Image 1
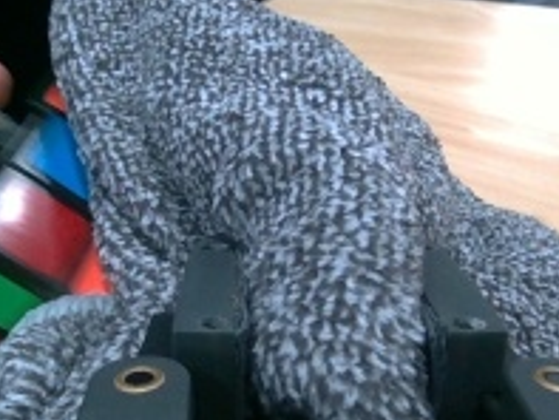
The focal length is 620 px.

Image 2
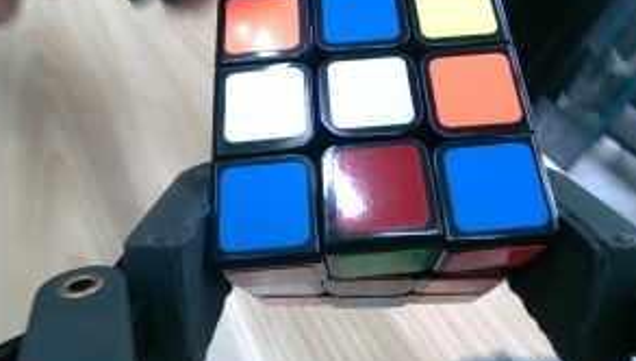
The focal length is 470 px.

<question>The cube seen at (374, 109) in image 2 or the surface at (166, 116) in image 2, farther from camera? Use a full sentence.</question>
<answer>When the cube seen at (374, 109) in image 2 and the surface at (166, 116) in image 2 are compared by camera distance, the farther is the surface at (166, 116) in image 2.</answer>
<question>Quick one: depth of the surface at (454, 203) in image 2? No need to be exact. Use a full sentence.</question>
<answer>Along the camera's viewing axis, the surface at (454, 203) in image 2 is 8 centimetres out.</answer>
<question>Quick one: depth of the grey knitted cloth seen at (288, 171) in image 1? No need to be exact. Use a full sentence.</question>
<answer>Looking through the camera, the grey knitted cloth seen at (288, 171) in image 1 is about 10 centimetres away.</answer>
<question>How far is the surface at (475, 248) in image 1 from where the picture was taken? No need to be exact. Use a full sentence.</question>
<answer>The surface at (475, 248) in image 1 has a depth from the camera of 14 centimetres.</answer>
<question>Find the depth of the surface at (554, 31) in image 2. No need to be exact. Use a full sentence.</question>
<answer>Along the camera's viewing axis, the surface at (554, 31) in image 2 is 120 centimetres out.</answer>
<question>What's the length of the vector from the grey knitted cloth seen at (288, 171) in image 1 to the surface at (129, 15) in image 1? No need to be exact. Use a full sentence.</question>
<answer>The 3D distance between the grey knitted cloth seen at (288, 171) in image 1 and the surface at (129, 15) in image 1 comes to 9 centimetres.</answer>
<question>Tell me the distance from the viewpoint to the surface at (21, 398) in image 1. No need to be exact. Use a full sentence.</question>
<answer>The camera's distance to the surface at (21, 398) in image 1 comes out to 9 centimetres.</answer>
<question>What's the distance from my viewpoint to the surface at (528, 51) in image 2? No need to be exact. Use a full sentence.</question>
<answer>Seen from the camera, the surface at (528, 51) in image 2 lies at a depth of 124 centimetres.</answer>
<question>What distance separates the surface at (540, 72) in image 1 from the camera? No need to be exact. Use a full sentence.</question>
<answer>The estimated depth of the surface at (540, 72) in image 1 from the camera is 42 centimetres.</answer>
